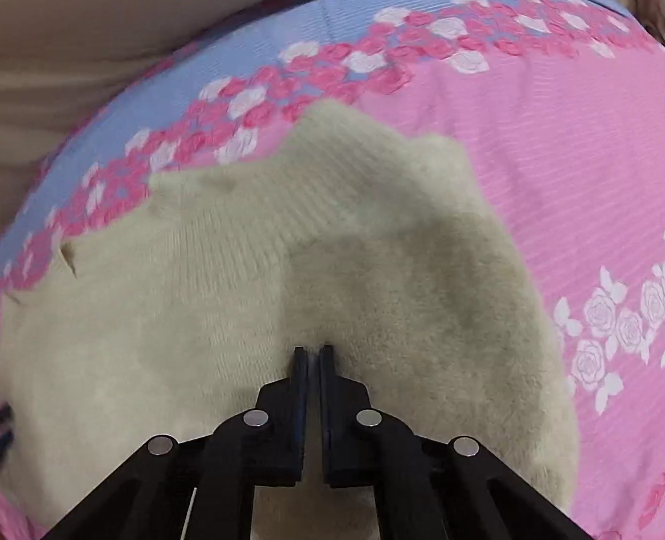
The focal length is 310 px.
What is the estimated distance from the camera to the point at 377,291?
0.125 meters

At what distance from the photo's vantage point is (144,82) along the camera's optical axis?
1.110 feet

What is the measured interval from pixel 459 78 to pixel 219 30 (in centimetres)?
35.7

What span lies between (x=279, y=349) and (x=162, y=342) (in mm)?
74

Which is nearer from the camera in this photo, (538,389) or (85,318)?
(538,389)

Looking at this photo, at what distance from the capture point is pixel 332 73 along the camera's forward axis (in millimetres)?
217

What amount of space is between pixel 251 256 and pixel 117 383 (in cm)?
11.9

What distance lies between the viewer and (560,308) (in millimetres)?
124

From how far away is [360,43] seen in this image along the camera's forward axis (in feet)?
0.728

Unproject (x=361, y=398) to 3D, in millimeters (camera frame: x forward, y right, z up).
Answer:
(88, 9, -39)

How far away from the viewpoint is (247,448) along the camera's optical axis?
6.5cm

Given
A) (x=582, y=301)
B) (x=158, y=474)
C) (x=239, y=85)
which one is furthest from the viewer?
(x=239, y=85)

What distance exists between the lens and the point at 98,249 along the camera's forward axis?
208mm

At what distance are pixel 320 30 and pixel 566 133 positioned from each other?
241 mm

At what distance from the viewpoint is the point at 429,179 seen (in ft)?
0.442

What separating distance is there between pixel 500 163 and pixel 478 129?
2.9 centimetres

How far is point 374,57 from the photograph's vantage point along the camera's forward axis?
21.2cm

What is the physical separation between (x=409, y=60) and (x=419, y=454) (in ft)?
0.844

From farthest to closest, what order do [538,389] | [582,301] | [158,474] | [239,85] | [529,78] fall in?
1. [239,85]
2. [529,78]
3. [582,301]
4. [538,389]
5. [158,474]

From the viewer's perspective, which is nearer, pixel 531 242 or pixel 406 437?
pixel 406 437

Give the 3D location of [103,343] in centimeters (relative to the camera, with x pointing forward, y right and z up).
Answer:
(16.2, -15.4, -4.9)

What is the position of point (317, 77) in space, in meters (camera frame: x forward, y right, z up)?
(0.220, -0.011, 0.159)
